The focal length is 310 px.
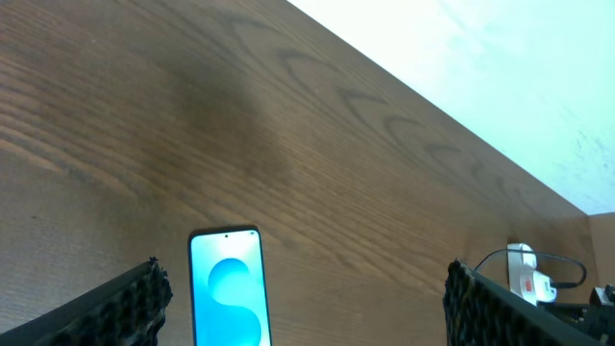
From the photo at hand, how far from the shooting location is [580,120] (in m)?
0.575

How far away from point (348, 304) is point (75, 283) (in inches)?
11.31

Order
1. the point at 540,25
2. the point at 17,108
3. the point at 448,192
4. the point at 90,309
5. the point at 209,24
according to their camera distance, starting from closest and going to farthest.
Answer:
the point at 90,309 → the point at 17,108 → the point at 209,24 → the point at 540,25 → the point at 448,192

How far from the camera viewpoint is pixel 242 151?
367 mm

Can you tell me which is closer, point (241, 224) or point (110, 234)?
point (110, 234)

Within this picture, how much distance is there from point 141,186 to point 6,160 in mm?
101

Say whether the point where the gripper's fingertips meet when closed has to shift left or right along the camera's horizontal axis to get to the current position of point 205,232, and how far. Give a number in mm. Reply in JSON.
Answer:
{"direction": "left", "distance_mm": 107}

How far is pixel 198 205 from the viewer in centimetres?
32.5

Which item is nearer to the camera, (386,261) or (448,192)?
(386,261)

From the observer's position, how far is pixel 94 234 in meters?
0.272

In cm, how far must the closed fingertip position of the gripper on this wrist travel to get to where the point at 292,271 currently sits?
28.0

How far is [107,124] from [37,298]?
6.17 inches

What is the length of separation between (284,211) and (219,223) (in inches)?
3.15

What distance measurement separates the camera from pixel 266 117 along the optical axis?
39.7 cm

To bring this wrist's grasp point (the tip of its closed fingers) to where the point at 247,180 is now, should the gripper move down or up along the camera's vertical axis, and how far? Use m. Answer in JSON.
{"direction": "up", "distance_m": 0.026}

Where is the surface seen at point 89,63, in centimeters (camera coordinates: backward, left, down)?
(-30.4, 21.7, -10.8)

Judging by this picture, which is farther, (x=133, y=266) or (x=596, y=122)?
(x=596, y=122)

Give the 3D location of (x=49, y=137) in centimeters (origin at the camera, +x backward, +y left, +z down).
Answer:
(-27.2, 23.0, -3.1)

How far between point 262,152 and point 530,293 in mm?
534

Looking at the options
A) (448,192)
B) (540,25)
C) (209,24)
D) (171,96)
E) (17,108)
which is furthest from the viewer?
(448,192)

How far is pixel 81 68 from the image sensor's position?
0.299 meters

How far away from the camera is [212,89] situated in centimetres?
36.7

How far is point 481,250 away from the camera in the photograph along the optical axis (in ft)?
1.879

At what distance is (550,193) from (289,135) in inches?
29.79

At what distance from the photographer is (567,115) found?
1.865 feet

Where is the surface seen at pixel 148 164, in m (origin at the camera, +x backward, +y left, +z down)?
(-0.309, 0.161, -0.009)

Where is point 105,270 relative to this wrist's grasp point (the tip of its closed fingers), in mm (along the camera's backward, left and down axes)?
(-174, 177, 51)
